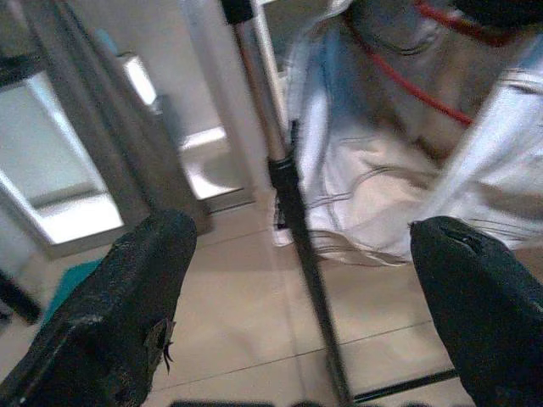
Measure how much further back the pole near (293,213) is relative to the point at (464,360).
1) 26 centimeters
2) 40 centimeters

1)

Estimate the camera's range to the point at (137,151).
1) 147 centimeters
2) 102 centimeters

2)

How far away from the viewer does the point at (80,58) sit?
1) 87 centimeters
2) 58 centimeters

1)

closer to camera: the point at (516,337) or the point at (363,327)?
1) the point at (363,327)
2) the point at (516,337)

2)

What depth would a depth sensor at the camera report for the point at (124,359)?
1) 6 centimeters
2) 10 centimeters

1)

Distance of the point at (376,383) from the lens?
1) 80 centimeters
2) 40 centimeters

1)

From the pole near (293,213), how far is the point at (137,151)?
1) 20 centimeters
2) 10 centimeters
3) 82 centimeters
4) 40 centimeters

3)

